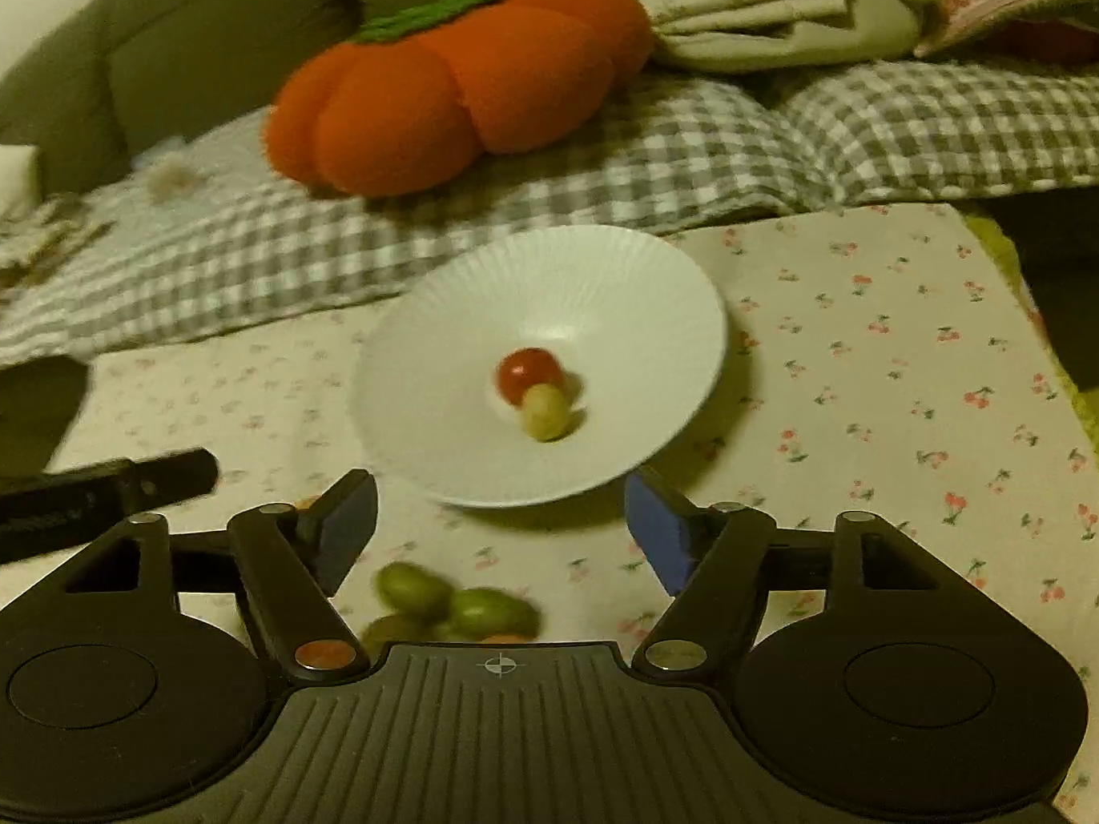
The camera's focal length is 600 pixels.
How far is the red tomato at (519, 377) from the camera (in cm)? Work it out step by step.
Actual span ≈ 3.6 cm
Opposite edges: (496, 387), (557, 362)
Apparent span = √((557 − 496)² + (387 − 362)²) = 66 px
Depth = focal length × actual span ÷ apparent span = 600 × 3.6 ÷ 66 = 32.7 cm
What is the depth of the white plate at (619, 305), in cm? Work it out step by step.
Actual span ≈ 20.7 cm
Opposite edges: (362, 439), (717, 292)
Apparent span = √((717 − 362)² + (439 − 292)²) = 384 px
Depth = focal length × actual span ÷ apparent span = 600 × 20.7 ÷ 384 = 32.3 cm
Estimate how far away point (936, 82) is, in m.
0.383
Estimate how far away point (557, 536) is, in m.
0.278
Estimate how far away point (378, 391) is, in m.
0.345
